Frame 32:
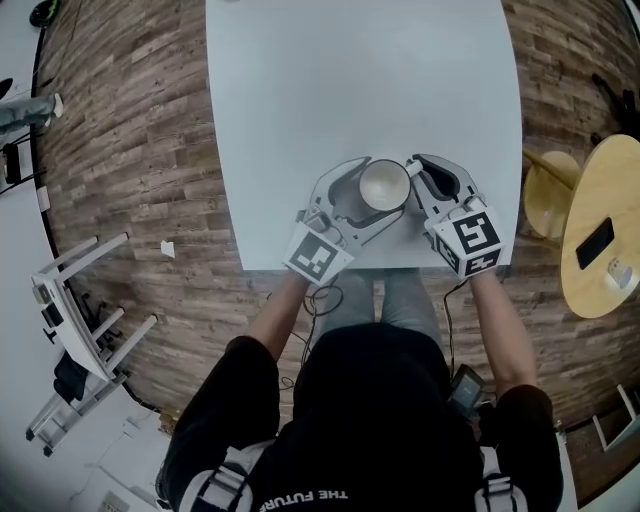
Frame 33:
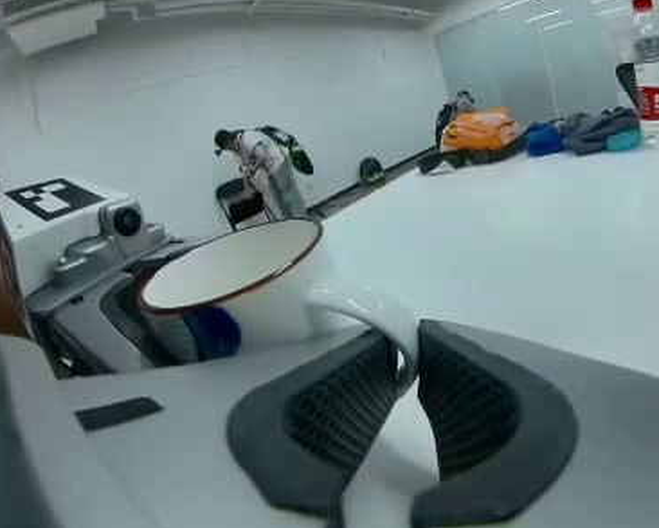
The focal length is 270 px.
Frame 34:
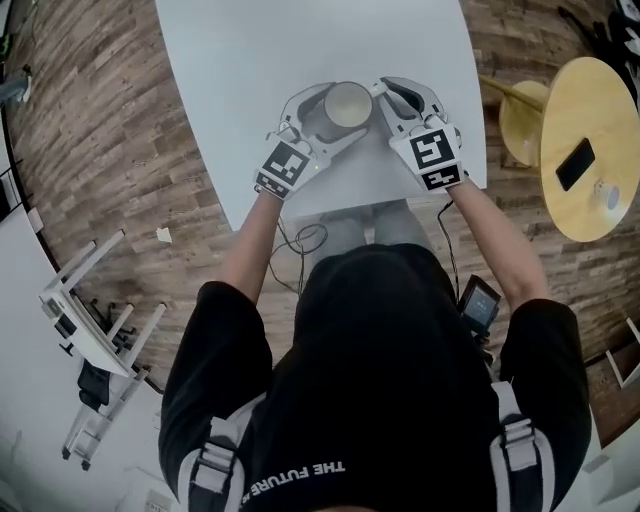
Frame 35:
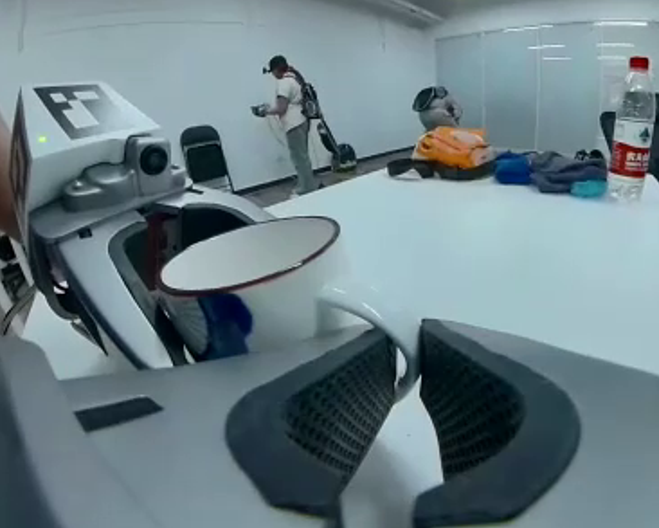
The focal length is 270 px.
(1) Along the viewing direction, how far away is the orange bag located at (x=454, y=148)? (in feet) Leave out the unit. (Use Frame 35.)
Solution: 1.5
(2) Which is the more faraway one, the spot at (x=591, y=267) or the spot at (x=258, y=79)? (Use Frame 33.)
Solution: spot at (x=258, y=79)
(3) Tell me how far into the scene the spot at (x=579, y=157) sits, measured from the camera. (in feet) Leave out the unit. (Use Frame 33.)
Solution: 0.9
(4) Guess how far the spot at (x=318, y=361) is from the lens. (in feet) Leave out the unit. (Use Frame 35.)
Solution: 0.3
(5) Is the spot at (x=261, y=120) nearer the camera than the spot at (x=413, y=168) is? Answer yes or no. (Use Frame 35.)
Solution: no
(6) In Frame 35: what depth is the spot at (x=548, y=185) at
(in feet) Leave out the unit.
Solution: 1.1
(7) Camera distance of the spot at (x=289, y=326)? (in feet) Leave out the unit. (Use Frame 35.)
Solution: 0.4
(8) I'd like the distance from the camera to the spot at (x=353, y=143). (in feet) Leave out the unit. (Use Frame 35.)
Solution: 14.7
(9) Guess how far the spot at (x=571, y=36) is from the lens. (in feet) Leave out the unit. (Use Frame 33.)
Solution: 7.0
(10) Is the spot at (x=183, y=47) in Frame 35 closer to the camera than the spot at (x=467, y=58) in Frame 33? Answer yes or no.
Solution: yes
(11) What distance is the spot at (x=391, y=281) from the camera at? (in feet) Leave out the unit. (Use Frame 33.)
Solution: 0.9
